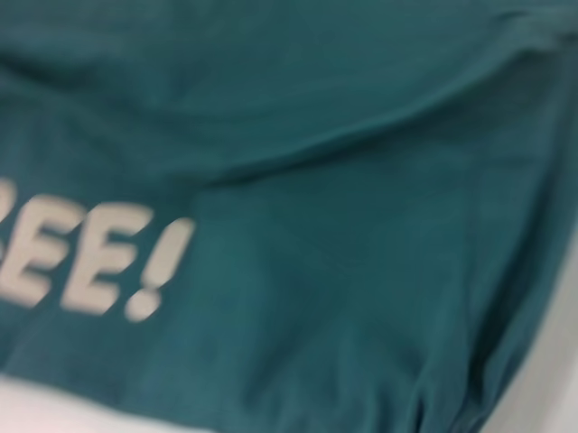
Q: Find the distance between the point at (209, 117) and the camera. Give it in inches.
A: 11.2in
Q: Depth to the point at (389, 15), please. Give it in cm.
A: 28.5cm
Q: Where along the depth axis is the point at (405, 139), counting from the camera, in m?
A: 0.256m
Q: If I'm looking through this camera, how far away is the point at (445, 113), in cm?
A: 25.5cm
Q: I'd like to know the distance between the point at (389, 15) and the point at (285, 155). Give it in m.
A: 0.094m
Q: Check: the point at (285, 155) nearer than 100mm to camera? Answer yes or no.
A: no
